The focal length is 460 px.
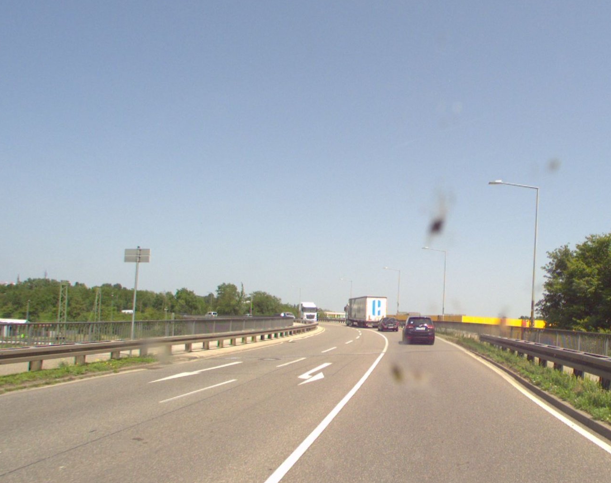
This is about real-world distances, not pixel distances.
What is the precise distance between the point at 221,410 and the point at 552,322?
60.6ft

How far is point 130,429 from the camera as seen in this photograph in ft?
22.2

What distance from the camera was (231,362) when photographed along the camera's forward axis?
16.2m

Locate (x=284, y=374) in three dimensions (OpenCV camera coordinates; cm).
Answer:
(-50, 354, 1245)

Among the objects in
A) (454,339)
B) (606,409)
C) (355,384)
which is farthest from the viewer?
(454,339)

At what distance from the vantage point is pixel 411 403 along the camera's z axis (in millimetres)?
7790

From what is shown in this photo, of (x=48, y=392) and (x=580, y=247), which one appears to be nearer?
(x=48, y=392)

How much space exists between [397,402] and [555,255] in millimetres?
19356

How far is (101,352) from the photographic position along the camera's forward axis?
45.4 ft

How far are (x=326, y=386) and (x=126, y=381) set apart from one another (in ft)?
15.8

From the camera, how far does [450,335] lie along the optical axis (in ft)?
102

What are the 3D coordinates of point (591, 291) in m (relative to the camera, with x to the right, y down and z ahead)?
(13.03, 2.07, 18.79)

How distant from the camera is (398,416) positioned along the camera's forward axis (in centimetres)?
672

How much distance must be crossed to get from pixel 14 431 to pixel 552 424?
7.45m

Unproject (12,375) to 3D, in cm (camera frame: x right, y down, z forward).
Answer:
(-638, 306, 1173)

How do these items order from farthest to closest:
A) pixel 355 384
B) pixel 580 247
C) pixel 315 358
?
pixel 580 247 → pixel 315 358 → pixel 355 384

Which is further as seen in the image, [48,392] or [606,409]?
[48,392]

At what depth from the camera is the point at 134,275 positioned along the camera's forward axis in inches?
613

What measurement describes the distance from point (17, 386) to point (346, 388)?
6.80m

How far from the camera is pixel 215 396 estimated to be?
935cm

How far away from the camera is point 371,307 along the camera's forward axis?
181 ft

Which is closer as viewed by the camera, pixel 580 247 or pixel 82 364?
pixel 82 364

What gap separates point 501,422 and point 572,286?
17.5 m
